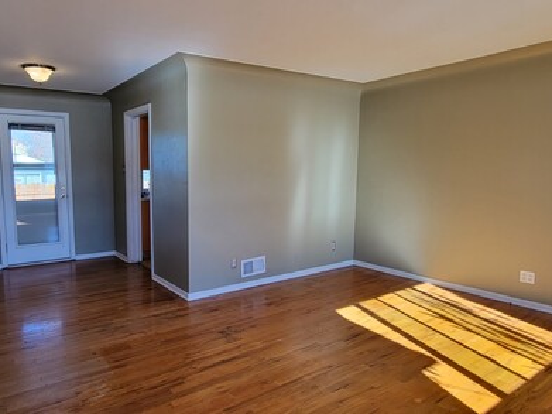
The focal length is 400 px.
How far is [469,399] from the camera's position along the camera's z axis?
255 centimetres

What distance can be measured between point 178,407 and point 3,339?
167 centimetres

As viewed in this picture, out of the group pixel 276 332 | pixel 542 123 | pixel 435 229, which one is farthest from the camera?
pixel 435 229

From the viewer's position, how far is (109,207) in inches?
216

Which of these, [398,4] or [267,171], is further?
[267,171]

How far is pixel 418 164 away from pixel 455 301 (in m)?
1.53

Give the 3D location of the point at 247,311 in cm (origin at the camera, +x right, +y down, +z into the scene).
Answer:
(-28, 97, 369)

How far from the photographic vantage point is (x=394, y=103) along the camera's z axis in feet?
16.4

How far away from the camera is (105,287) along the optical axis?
4142 millimetres

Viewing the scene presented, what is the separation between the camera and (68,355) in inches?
104

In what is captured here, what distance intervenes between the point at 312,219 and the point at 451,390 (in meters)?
2.62

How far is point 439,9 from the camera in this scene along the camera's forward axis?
9.34 feet

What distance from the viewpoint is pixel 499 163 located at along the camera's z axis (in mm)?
4260

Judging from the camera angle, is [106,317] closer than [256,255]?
Yes

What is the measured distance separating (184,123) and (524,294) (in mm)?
3613

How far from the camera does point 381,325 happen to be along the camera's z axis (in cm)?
355

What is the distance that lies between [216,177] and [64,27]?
1.89 meters

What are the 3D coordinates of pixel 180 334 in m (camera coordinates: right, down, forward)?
(-0.78, 1.03, 3.12)

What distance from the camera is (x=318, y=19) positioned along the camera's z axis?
112 inches

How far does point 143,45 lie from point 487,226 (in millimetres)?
3733

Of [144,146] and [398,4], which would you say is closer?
[398,4]

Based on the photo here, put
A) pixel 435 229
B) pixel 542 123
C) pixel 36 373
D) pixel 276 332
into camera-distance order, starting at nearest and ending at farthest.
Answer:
pixel 36 373 < pixel 276 332 < pixel 542 123 < pixel 435 229

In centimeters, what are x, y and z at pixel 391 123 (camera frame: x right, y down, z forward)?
(133, -100, 505)
